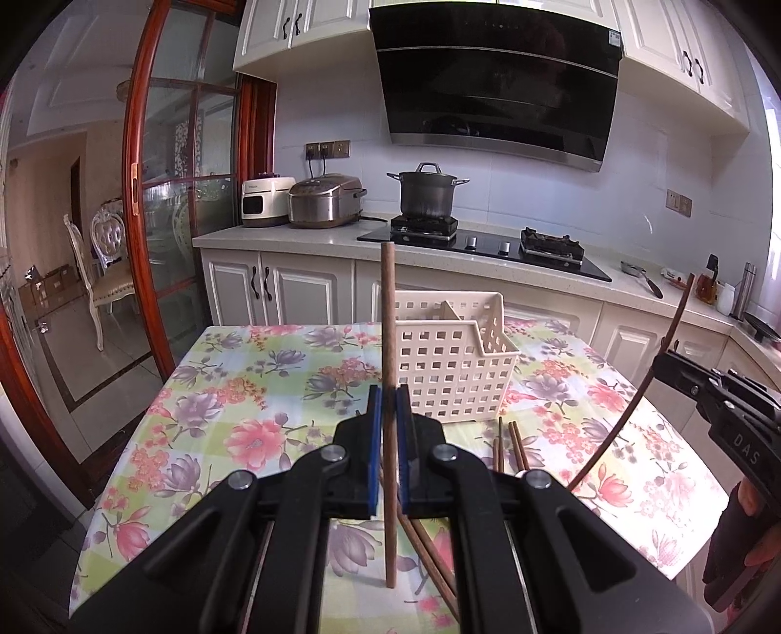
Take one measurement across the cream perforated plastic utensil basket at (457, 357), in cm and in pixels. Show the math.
Real span ≈ 16.1 cm
Opposite edges: (456, 291), (456, 421)
Apparent span = 421 − 291 = 130 px
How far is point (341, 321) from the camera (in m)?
1.010
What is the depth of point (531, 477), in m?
0.063
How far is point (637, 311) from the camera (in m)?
0.656
